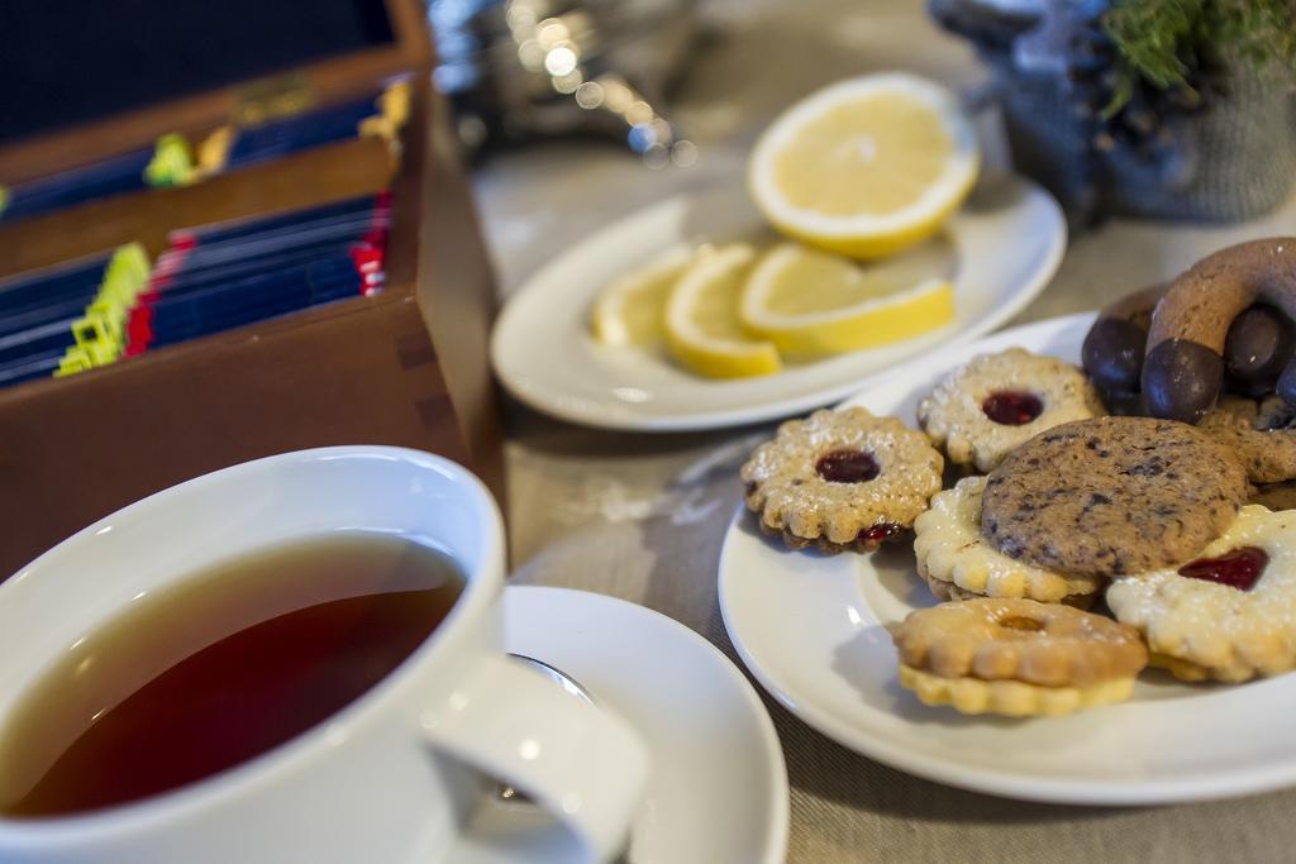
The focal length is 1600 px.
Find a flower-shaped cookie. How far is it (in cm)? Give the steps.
Position in the image: (1016, 657)
Edges: (897, 652), (1146, 662)
Size in pixels = √((1146 − 897)² + (662 − 652)²) = 249 px
Real size ≈ 4.1 cm
Distance from the camera = focal length × real size ÷ size in pixels = 1600 × 4.1 ÷ 249 = 26.3 cm
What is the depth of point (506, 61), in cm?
61.8
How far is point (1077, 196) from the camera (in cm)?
44.9
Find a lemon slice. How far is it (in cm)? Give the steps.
Position in the image: (865, 163)
Edges: (751, 192), (973, 138)
Size in pixels = √((973 − 751)² + (192 − 138)²) = 228 px
Real size ≈ 6.6 cm
Distance from the camera = focal length × real size ÷ size in pixels = 1600 × 6.6 ÷ 228 = 46.3 cm
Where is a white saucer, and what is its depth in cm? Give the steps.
Position in the image: (682, 400)
Edges: (495, 362), (1063, 249)
Size in pixels = √((1063 − 495)² + (362 − 249)²) = 579 px
Real size ≈ 15.7 cm
Distance from the camera = focal length × real size ÷ size in pixels = 1600 × 15.7 ÷ 579 = 43.4 cm
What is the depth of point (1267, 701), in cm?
25.9
